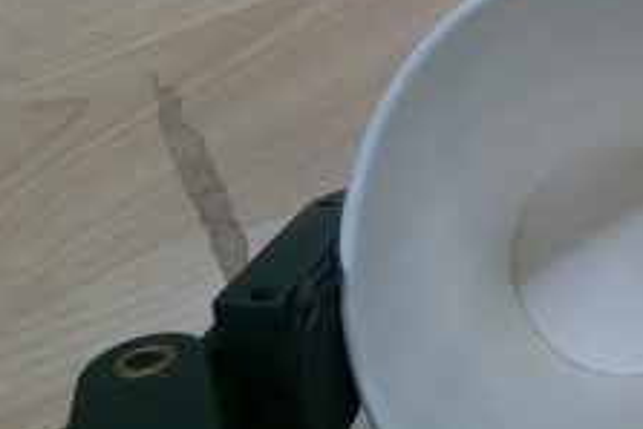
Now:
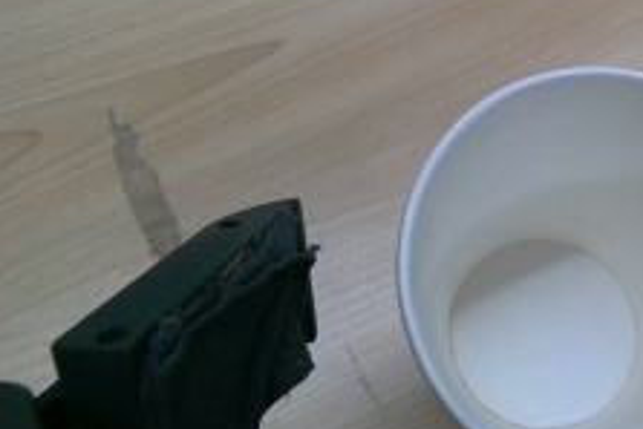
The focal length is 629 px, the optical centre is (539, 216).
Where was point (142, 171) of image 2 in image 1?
[188, 135]
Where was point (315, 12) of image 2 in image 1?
out of view
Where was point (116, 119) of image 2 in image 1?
[159, 81]
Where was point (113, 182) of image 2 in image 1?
[160, 149]
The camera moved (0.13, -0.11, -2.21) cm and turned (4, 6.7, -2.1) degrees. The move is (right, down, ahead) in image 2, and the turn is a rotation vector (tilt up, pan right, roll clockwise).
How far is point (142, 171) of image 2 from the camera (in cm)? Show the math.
Match in image 1: (188, 135)
Lens distortion: small
Without the rotation = (188, 135) rotated by (-4, -6.7, 2.1) degrees = (90, 160)
Disparity in x = 90 - 142 = -52 px
Pixels from centre = 90 - 539 = -449 px
Depth = (focal length × move right - pixels from centre × move ahead) / disparity = (629 × 0.13 - (-449) × (-2.21)) / (-52) = (81.77 - 992.29) / (-52) = -910.52 / (-52) = 17.5 cm
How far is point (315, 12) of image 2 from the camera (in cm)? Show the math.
Match in image 1: out of view, so can't triangulate
Estimated depth ≈ 20.4 cm
